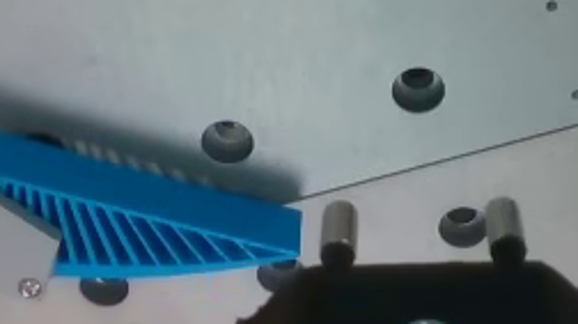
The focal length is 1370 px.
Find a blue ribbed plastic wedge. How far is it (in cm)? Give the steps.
Position in the image: (127, 221)
Endpoints: (99, 276), (129, 165)
Apparent size = √((129 − 99)² + (276 − 165)²) = 115 px
Real size ≈ 3.8 cm
Depth = focal length × real size ÷ apparent size = 1370 × 3.8 ÷ 115 = 45.3 cm
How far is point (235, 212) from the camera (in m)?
0.475
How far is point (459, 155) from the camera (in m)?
0.490
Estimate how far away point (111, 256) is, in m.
0.462
